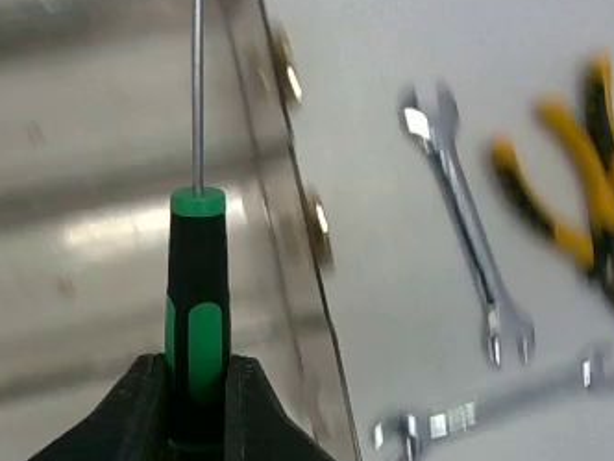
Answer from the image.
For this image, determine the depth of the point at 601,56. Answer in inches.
16.5 in
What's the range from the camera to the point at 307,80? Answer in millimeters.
382 mm
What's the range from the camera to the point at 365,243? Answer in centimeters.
38.2 cm
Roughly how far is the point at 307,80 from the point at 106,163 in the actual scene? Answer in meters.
0.112 m
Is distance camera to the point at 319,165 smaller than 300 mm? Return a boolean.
false
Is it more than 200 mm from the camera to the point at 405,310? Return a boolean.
true
